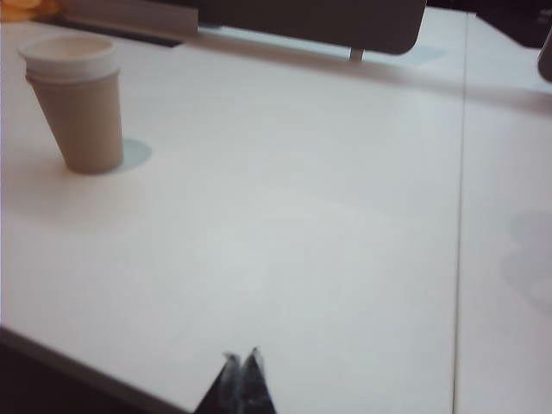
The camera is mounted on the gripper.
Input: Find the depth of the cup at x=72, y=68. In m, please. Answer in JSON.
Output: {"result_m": 0.313}
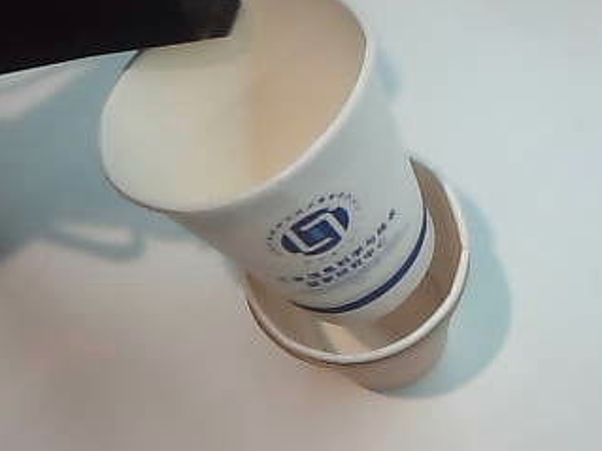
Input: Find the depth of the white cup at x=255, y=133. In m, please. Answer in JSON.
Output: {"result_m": 0.252}
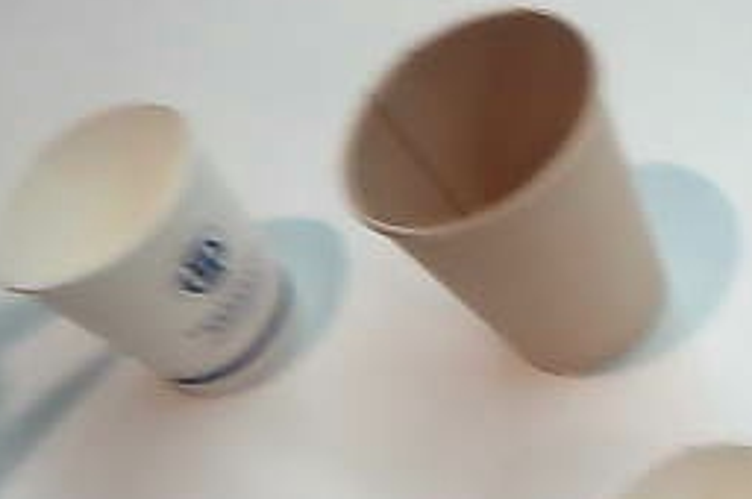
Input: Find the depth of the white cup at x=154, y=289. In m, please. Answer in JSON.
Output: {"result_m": 0.398}
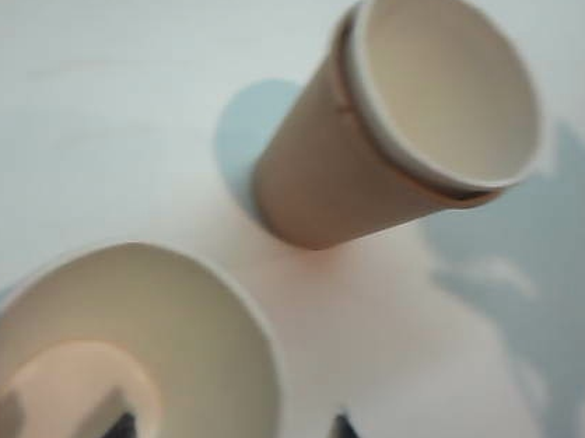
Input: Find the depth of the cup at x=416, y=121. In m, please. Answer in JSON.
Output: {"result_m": 0.255}
